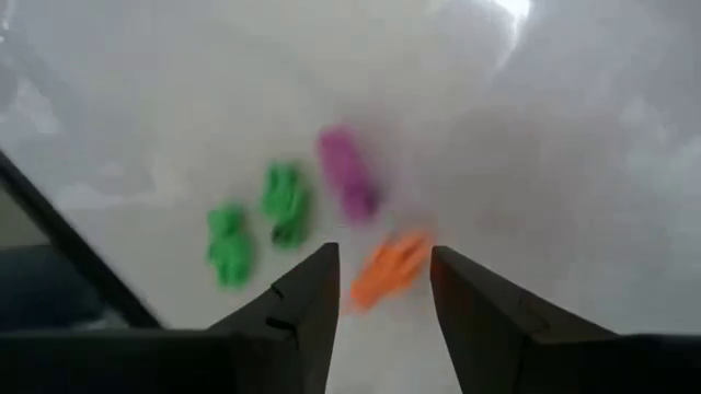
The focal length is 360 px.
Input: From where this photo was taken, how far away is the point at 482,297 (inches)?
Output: Around 2.8 inches.
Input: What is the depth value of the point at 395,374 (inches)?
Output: Roughly 6.1 inches from the viewpoint.
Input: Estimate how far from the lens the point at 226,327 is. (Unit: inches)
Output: Close to 2.3 inches.
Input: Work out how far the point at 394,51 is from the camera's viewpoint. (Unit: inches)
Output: Close to 5.4 inches.
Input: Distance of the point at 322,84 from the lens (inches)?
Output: Its depth is about 5.9 inches.
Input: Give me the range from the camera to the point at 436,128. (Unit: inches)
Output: I'd estimate 5.4 inches.
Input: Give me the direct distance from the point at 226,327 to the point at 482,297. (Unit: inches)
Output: Best guess: 1.9 inches.
